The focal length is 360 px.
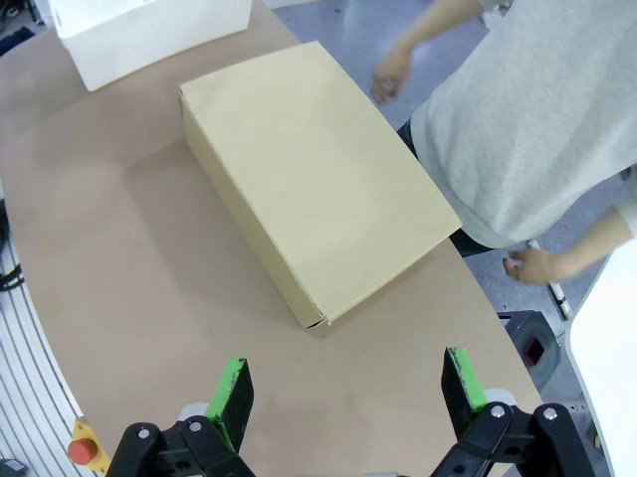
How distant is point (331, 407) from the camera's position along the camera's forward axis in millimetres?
416

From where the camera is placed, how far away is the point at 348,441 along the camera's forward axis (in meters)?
0.405

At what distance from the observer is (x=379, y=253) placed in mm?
361

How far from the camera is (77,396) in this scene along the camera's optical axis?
0.376 metres

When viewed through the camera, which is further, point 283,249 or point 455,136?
point 455,136

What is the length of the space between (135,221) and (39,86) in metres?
0.394

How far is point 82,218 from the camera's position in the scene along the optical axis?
1.468ft

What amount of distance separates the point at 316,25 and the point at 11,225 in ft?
6.603

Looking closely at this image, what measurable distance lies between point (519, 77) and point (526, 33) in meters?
0.067

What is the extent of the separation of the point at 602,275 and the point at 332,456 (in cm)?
51.9

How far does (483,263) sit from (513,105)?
48.31 inches

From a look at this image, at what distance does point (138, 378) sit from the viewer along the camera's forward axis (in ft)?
1.304

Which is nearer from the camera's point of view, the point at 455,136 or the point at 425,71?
the point at 455,136

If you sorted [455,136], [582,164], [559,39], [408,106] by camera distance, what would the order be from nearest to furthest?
[559,39] → [582,164] → [455,136] → [408,106]

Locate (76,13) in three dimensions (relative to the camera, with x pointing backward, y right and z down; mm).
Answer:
(-371, -343, -349)

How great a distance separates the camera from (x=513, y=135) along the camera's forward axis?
46.0 cm

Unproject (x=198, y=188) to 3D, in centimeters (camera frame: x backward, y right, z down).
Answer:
(-48.1, -15.2, -8.5)

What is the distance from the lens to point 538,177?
0.469 m

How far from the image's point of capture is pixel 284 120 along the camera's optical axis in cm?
39.8

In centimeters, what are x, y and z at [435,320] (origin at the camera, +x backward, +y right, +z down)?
(-46.6, 17.2, 9.6)

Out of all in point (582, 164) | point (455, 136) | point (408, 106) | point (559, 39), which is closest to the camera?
point (559, 39)

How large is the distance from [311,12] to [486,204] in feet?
6.433
